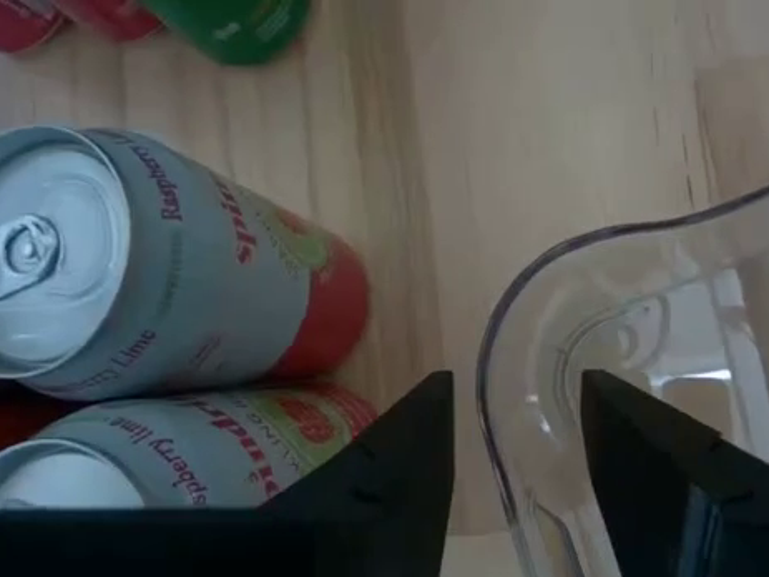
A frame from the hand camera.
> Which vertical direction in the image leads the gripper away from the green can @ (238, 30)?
down
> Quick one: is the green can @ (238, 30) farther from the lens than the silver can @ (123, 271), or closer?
farther
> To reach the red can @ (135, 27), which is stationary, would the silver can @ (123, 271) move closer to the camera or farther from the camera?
farther
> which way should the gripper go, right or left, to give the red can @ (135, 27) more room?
right
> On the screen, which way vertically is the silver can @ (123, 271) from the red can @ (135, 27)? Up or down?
down
